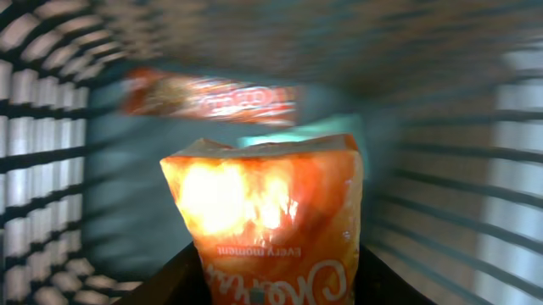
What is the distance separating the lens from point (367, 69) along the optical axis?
259 mm

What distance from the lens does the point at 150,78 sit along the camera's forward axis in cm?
27.9

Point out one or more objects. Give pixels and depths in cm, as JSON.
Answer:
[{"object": "orange foil snack packet", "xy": [264, 221], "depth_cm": 6.4}]

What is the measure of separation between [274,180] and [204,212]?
0.74 inches

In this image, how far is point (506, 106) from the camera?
0.237 meters

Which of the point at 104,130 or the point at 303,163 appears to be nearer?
the point at 303,163

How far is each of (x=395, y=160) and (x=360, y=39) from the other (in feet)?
0.693

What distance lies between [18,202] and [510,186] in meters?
0.388

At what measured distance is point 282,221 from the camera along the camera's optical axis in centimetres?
6.4

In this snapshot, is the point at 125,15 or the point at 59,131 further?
the point at 59,131

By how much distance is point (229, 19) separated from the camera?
0.172 metres

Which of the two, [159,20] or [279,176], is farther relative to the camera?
[159,20]

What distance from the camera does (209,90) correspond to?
29.4 cm

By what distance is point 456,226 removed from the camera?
28.0 centimetres

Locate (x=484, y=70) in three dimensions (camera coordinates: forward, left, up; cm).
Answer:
(22.9, -17.8, 6.9)

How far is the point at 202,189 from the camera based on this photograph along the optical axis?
0.066 m

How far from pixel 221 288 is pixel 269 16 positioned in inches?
5.95

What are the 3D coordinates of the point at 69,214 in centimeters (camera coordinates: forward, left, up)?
(25.8, 19.3, -5.9)
